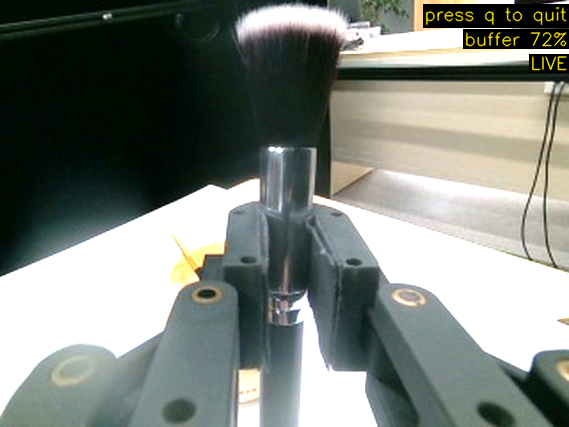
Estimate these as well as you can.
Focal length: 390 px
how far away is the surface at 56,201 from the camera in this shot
about 97.5 cm
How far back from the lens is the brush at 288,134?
about 8.2 cm
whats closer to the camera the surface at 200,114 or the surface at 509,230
the surface at 200,114
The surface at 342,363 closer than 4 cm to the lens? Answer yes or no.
no
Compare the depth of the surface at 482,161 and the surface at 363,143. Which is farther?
the surface at 363,143
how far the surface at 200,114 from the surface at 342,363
about 115.4 cm
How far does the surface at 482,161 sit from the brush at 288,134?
about 154.0 cm
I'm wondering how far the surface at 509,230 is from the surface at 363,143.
about 68.6 cm
